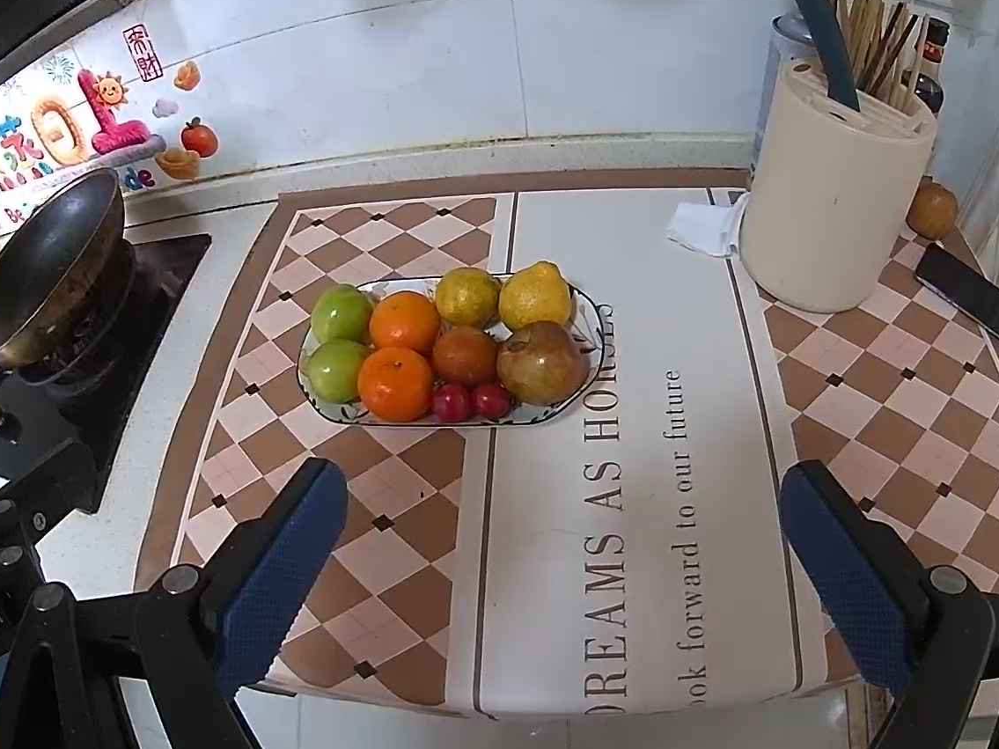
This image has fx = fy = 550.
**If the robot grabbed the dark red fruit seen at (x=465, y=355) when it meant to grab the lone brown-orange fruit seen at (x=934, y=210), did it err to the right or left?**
left

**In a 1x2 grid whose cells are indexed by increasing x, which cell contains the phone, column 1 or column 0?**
column 1

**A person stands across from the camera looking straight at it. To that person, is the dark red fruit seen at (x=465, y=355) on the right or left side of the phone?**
right

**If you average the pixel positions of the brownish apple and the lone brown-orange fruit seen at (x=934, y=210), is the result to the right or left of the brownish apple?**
right

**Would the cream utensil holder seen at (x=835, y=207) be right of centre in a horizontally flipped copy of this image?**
no

